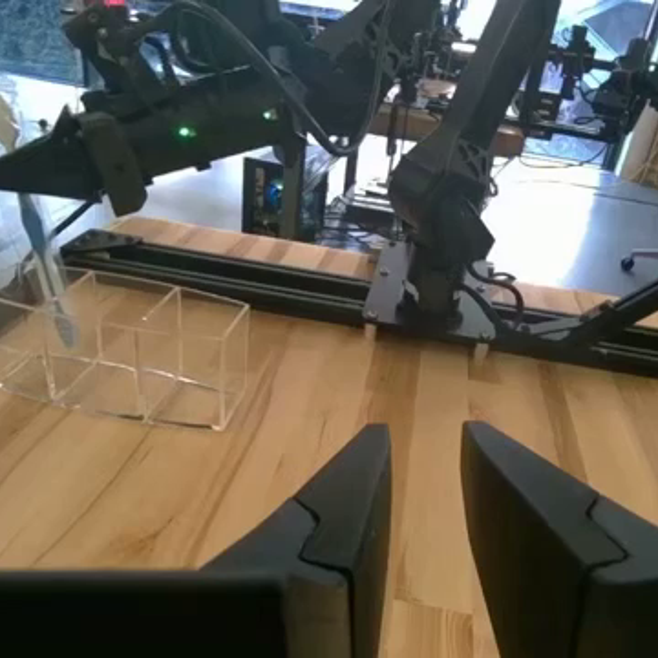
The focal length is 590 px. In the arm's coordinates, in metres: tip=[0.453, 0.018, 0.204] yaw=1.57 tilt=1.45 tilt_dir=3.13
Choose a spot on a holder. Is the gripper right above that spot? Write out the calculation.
Holder: at (64, 333)
Where the gripper would land: below the image
Error right in the image ≈ -0.217 m
Error up in the image ≈ 0.283 m
Image right, in the arm's axes = (cos(yaw), sin(yaw)) = (cos(1.57), sin(1.57)) = (0.001, 1.000)
Image up, in the arm's axes = (-sin(yaw), cos(yaw)) = (-1.000, 0.001)
Move = error right · image right + error up · image up = -0.217 · (0.001, 1.000) + 0.283 · (-1.000, 0.001) = (-0.283, -0.217) m
Goal = tip + move = (0.453, 0.018) + (-0.283, -0.217) = (0.170, -0.199) m
Distance to move = √((-0.283)² + (-0.217)²) = 0.357 m
Lined up (within 0.02 m)? 0.357 ≥ 0.02, so no
